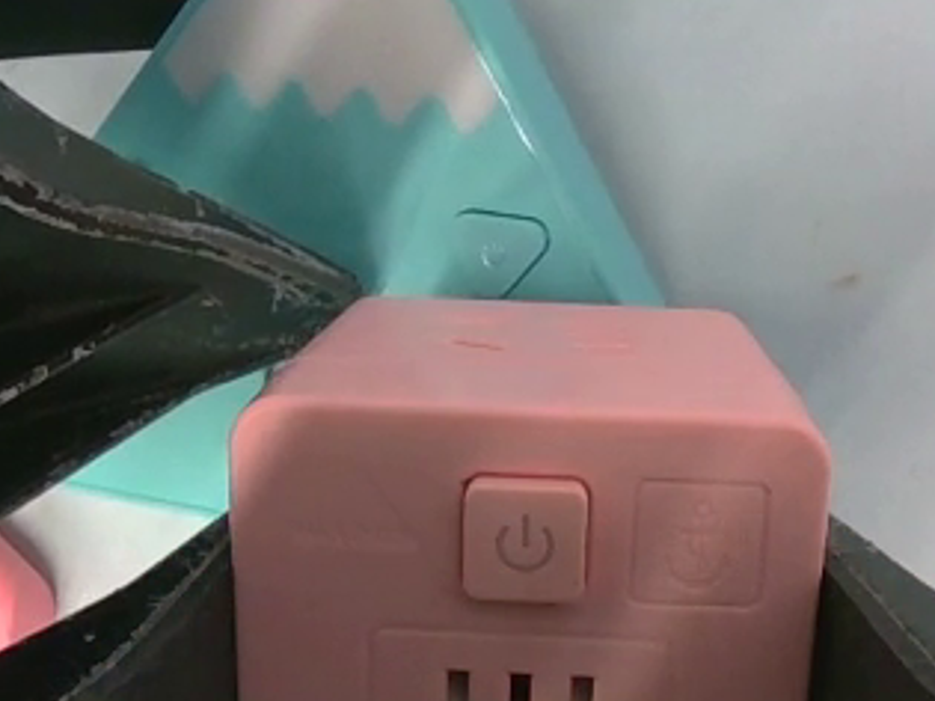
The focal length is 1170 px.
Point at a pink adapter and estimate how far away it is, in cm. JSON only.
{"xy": [532, 524], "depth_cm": 10.9}
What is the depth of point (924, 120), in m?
0.214
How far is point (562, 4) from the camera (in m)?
0.226
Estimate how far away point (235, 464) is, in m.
0.113
